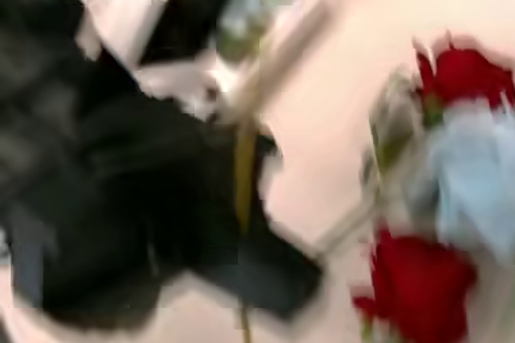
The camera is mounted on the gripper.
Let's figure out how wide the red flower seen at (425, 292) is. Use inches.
2.7 inches.
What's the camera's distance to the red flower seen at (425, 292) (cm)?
34.1 centimeters.
